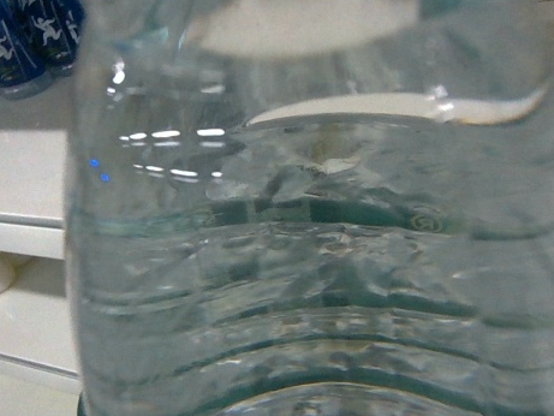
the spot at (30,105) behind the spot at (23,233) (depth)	20.7 centimeters
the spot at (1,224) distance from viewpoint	40.9 centimeters
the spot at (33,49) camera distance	62.4 centimeters
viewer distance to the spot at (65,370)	65.1 centimeters
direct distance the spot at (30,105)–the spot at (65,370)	35.7 centimeters
